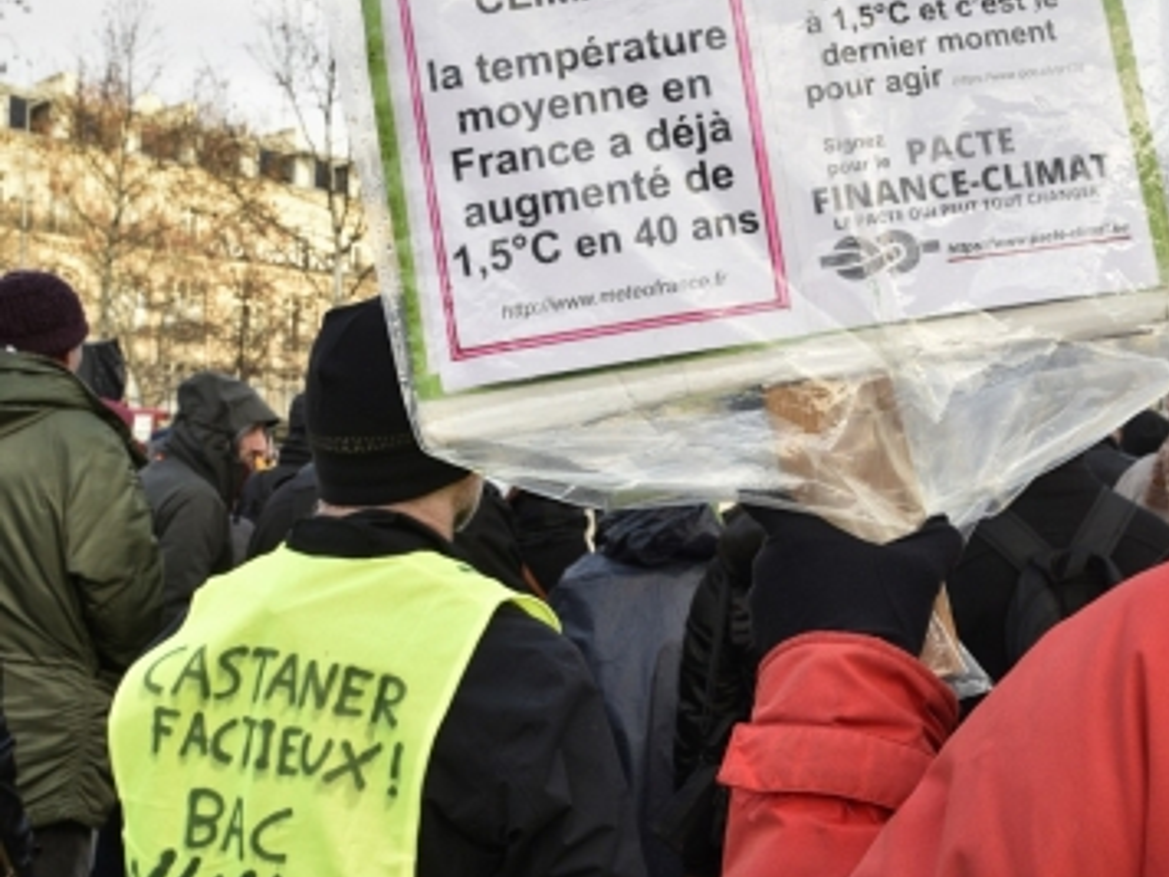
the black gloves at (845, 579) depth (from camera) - 1.47 metres
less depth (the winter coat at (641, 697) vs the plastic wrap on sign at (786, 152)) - the plastic wrap on sign
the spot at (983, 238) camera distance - 1.54 metres
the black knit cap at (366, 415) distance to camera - 2.05 metres
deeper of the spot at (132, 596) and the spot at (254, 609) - the spot at (132, 596)
